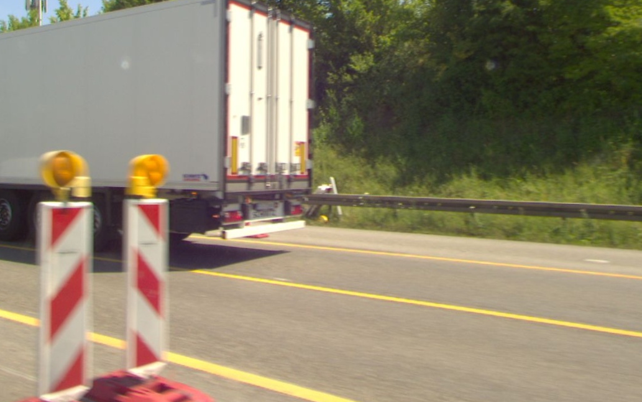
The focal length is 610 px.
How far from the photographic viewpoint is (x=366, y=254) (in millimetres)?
10834

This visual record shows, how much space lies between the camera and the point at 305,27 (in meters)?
9.78

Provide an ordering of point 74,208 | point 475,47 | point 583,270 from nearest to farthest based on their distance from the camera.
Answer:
point 74,208 → point 583,270 → point 475,47

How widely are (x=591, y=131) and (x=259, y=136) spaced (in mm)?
12890

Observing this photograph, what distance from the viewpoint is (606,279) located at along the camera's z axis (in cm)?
892

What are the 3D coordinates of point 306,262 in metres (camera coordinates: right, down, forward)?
(-0.26, 0.93, 9.83)

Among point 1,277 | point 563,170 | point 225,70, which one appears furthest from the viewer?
point 563,170

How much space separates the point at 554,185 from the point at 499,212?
3.62 meters

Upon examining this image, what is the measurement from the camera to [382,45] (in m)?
25.5

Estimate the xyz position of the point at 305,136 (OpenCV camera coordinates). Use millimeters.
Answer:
(-259, -1015, 9927)

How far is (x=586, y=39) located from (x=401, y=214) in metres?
8.87

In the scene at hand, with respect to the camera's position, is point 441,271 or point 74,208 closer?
point 74,208

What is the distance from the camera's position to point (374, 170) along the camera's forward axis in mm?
20664

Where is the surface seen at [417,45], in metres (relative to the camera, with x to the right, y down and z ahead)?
(3.72, -5.80, 23.69)

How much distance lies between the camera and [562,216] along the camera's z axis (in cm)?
1355

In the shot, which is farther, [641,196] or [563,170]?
[563,170]

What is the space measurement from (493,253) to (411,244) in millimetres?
1671

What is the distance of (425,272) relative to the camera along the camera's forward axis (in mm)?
9167

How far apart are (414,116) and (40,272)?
55.0 feet

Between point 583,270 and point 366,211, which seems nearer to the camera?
point 583,270

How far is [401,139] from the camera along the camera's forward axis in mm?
22147

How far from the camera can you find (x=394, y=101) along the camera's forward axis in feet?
80.6

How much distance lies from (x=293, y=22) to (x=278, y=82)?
3.46 ft
